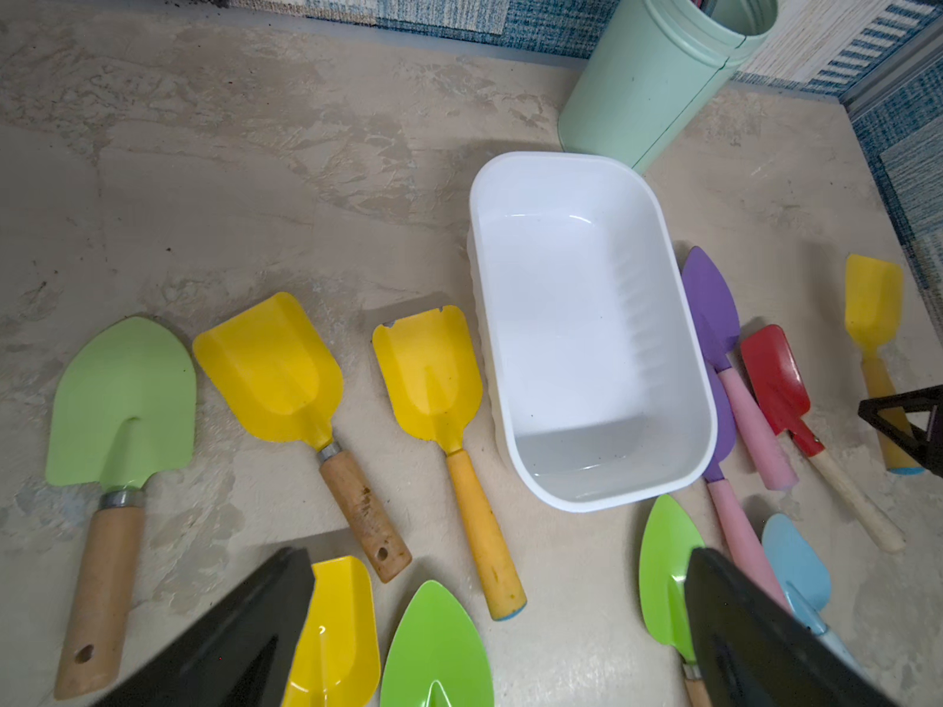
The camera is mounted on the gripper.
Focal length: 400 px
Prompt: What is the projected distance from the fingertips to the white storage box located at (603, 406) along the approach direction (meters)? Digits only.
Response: 0.215

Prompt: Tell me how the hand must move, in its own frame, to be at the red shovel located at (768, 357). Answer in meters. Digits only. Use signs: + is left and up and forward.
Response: (-0.262, -0.097, 0.275)

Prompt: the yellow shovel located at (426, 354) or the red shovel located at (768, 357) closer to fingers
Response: yellow shovel

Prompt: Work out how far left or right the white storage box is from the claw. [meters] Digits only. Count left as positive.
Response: -0.088

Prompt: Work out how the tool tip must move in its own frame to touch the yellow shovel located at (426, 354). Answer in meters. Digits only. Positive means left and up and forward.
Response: (0.053, -0.049, 0.192)

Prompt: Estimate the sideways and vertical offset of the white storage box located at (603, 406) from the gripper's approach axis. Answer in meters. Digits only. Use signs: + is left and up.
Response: (-0.088, -0.109)

